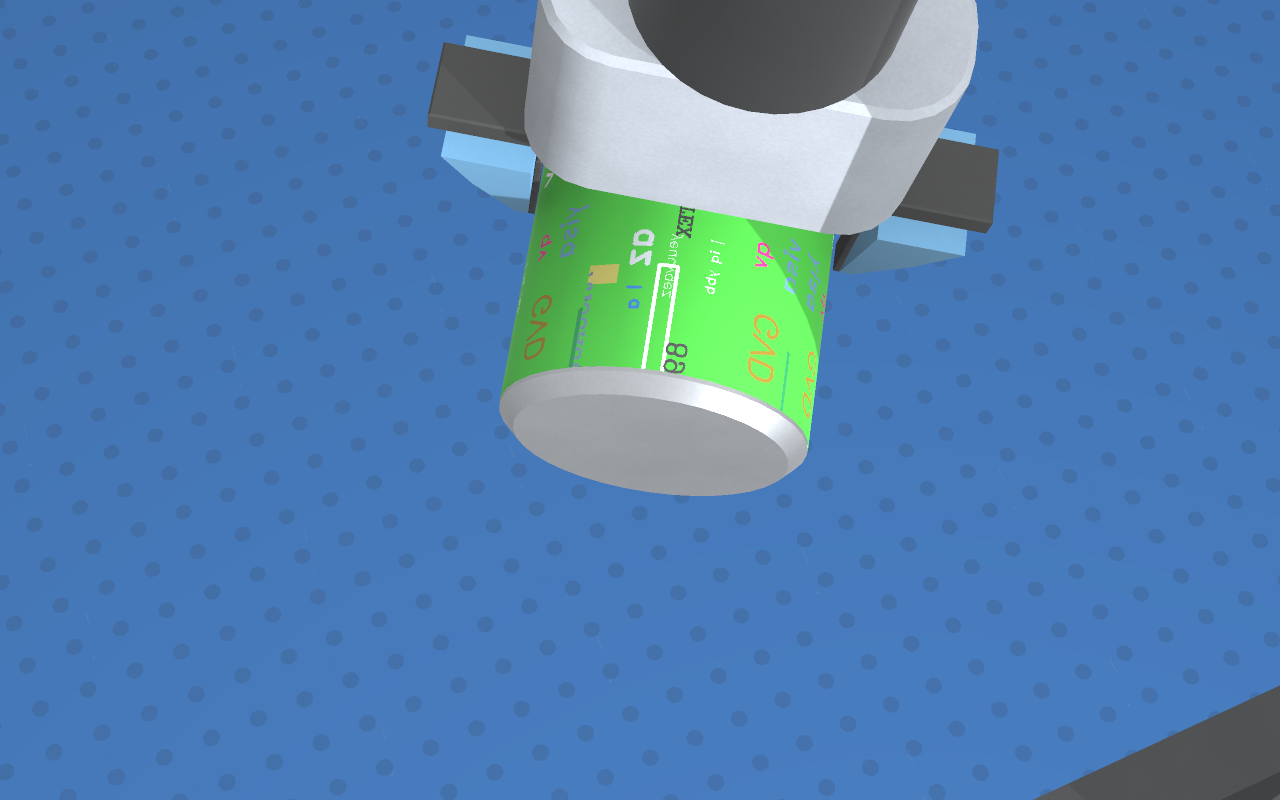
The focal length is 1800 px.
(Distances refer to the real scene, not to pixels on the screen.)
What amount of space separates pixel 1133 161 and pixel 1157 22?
0.540 ft

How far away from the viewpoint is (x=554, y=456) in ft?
1.454

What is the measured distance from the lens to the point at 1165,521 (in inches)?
58.63

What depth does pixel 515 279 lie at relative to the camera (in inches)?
62.36

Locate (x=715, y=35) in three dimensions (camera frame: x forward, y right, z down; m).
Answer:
(0.314, 0.013, -0.064)

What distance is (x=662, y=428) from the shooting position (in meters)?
0.414

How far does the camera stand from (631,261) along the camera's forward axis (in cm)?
40.6

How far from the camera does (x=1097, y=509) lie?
4.899 feet

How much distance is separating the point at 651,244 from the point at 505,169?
38 millimetres

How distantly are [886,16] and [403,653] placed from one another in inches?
46.18

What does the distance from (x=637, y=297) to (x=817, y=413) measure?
1.138 meters

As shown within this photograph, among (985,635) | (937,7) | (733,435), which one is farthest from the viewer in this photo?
(985,635)

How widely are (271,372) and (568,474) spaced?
0.892 feet

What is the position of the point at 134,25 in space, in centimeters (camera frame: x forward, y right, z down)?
(170.2, -47.7, -35.4)

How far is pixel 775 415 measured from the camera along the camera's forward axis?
405 millimetres

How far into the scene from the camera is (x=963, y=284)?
62.51 inches

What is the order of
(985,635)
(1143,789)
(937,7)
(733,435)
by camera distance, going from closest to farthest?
1. (937,7)
2. (733,435)
3. (1143,789)
4. (985,635)

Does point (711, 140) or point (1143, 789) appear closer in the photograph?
point (711, 140)

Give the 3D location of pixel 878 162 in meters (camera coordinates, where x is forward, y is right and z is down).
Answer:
(0.357, 0.047, -0.047)

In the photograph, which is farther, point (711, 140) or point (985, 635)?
point (985, 635)

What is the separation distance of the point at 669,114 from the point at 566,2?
0.097 feet

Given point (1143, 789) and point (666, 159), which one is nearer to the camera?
point (666, 159)

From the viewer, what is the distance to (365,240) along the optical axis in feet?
5.248
